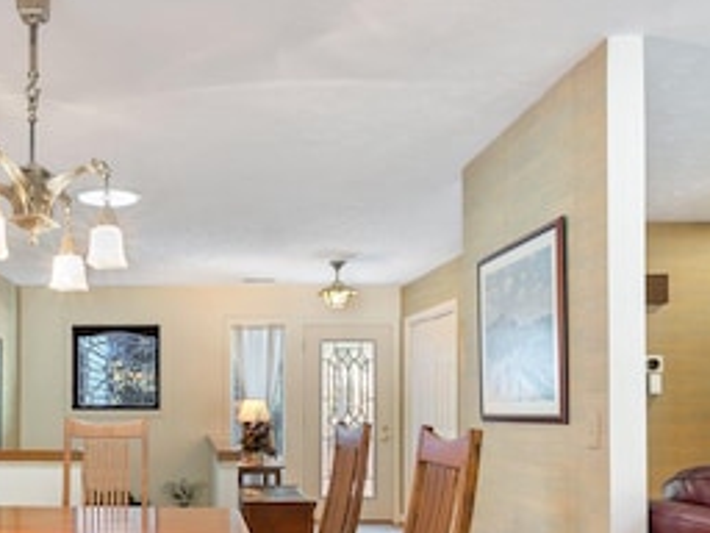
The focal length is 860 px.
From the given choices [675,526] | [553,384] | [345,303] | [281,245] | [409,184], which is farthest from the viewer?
[345,303]

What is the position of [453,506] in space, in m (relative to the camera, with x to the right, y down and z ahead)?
(0.20, 0.50, 1.80)

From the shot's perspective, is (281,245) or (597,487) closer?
(597,487)

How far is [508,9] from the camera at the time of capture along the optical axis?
2824 millimetres

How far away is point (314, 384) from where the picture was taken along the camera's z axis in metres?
8.24

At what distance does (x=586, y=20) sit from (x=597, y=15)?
0.13 ft

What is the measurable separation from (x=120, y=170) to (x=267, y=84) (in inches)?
49.8

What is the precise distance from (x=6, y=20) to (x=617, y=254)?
2057 mm

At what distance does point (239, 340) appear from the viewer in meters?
8.15

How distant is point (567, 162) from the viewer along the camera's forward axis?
11.1 feet

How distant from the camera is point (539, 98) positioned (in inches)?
142

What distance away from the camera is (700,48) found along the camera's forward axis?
3.30 meters

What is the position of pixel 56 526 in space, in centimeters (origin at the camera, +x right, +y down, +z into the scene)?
(-98, 86, 263)

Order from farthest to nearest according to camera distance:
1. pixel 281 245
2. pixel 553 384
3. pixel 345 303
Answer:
pixel 345 303, pixel 281 245, pixel 553 384

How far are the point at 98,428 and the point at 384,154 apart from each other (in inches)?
72.5

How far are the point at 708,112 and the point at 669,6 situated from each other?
3.87ft

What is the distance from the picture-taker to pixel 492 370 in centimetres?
406

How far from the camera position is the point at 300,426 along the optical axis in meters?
8.09

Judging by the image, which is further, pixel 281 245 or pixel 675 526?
pixel 281 245

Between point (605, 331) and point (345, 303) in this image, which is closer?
point (605, 331)

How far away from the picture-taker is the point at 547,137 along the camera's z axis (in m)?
3.55

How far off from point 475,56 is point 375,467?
574 cm

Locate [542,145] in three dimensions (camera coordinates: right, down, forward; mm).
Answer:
(680, -435, 3600)
